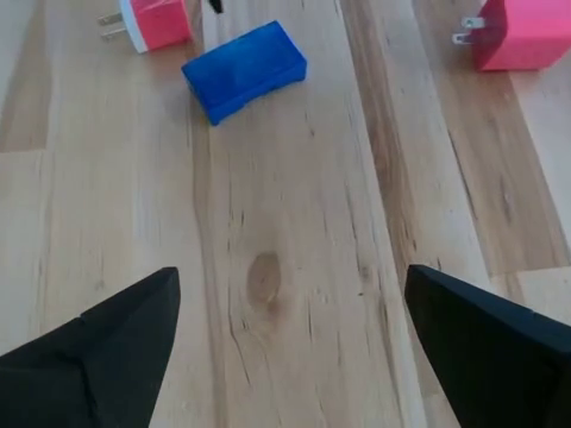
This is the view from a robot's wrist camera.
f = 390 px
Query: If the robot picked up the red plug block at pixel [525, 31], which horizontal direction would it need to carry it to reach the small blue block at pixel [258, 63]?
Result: left
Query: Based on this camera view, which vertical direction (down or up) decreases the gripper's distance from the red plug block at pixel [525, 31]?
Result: up
